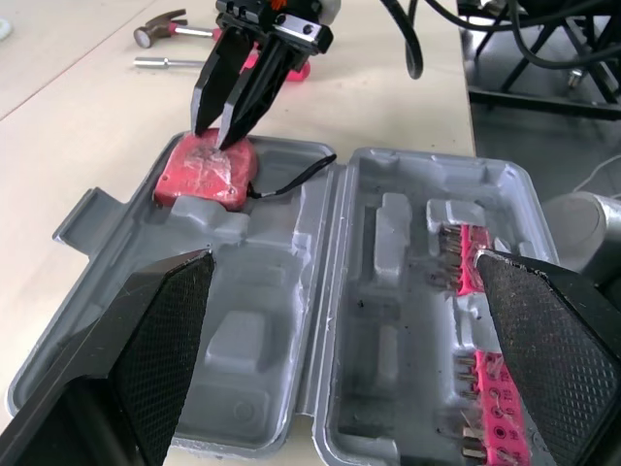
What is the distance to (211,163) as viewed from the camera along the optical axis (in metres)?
0.247

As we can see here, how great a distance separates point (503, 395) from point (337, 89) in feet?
0.947

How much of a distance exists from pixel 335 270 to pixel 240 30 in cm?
16.4

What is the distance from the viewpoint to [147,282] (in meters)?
0.073

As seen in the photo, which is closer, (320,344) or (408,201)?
(320,344)

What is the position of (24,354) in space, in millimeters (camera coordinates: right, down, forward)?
(-139, 59, 183)

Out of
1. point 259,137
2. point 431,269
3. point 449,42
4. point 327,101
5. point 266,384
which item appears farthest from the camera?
point 449,42

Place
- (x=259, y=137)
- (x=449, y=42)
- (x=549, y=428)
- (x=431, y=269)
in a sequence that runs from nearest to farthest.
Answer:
1. (x=549, y=428)
2. (x=431, y=269)
3. (x=259, y=137)
4. (x=449, y=42)

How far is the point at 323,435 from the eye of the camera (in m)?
0.145

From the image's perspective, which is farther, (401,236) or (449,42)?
(449,42)

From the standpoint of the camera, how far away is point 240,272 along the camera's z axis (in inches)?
8.47

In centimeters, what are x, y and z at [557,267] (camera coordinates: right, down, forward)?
(5.1, 0.7, 7.9)

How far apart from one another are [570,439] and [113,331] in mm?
79

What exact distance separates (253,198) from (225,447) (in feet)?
0.496

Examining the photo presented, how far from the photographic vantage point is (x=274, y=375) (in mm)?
175

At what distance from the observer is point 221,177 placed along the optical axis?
0.791 ft

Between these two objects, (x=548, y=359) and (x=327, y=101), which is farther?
(x=327, y=101)

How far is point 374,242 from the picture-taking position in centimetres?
22.2

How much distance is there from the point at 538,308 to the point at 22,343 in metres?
0.222

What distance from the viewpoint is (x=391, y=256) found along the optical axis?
0.688 ft

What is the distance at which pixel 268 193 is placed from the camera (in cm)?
24.8

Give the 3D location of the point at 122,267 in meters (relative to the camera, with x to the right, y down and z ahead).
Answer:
(-0.104, 0.019, 0.210)

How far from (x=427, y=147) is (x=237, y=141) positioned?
0.148 m
